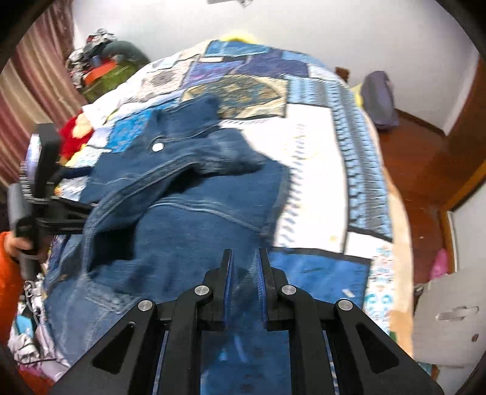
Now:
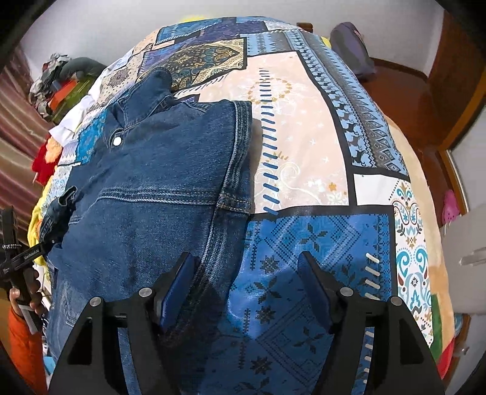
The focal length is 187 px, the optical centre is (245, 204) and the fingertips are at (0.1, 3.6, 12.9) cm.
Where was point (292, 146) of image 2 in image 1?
[311, 201]
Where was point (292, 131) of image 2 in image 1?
[314, 189]
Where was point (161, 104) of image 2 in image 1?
[208, 130]
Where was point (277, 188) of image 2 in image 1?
[293, 231]
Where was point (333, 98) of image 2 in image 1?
[349, 166]
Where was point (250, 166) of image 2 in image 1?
[276, 210]
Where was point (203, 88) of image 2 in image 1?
[246, 124]
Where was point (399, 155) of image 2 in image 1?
[389, 221]
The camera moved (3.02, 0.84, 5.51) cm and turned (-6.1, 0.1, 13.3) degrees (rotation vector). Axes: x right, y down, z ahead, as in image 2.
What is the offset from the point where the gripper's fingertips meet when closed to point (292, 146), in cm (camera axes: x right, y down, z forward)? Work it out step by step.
Same point in image 1: (311, 201)
Lens distortion: too large to triangulate
Depth ≈ 15.6 cm
Right of the camera ≈ 4.1 cm
Down from the camera ≈ -5.1 cm
From the fingertips = (right, down, depth) − fingertips = (4.1, -5.1, 15.6) − (0.1, 3.6, 12.9) = (4.0, -8.7, 2.7) cm
Is that point where the fingertips would close? no
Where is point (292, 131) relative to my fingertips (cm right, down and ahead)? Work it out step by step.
Same point in image 1: (314, 189)
Lens distortion: too large to triangulate
Depth ≈ 16.0 cm
Right of the camera ≈ 4.3 cm
Down from the camera ≈ -6.8 cm
From the fingertips = (right, down, depth) − fingertips = (4.3, -6.8, 16.0) − (0.1, 3.6, 12.9) = (4.2, -10.4, 3.1) cm
Is that point where the fingertips would close? no
